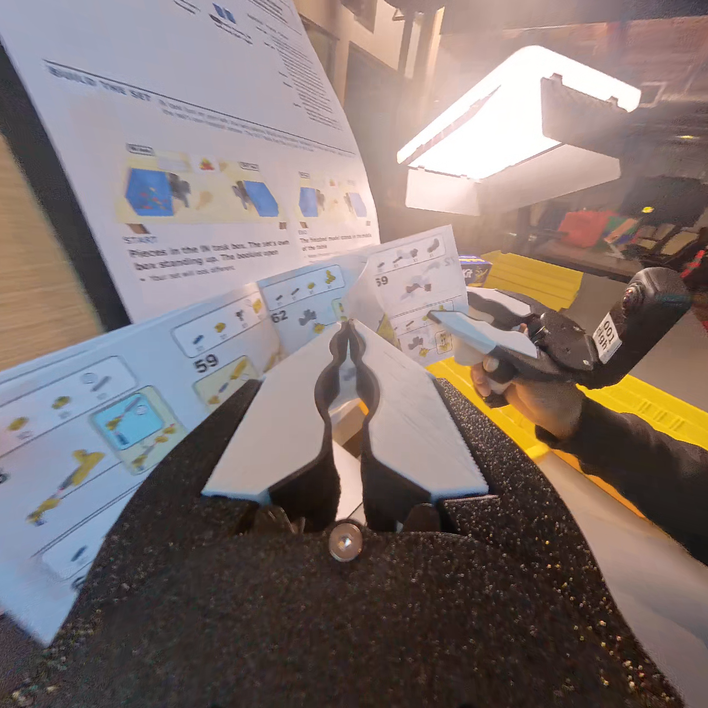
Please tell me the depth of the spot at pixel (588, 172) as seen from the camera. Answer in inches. 17.5 in
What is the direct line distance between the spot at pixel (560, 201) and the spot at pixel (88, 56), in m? 4.319 m
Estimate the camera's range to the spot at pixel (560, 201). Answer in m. 3.339 m
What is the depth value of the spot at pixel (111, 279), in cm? 15.7 cm
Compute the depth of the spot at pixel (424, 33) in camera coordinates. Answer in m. 2.900 m
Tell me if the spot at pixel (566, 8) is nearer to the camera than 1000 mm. nope
